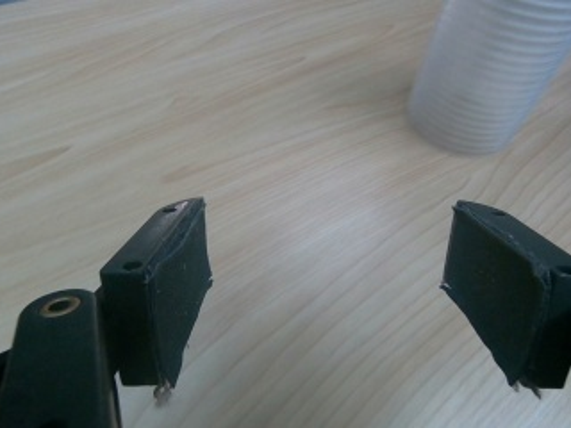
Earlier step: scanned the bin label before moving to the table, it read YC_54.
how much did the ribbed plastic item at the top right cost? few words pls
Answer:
Can't tell from the photo
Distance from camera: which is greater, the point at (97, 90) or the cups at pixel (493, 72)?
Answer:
point at (97, 90)
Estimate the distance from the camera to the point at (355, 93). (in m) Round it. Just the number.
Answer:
0.27
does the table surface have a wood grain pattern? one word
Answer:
Yes
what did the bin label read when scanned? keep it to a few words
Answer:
It read YC_54
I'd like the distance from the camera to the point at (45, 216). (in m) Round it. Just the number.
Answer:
0.20
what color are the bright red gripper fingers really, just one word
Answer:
Black
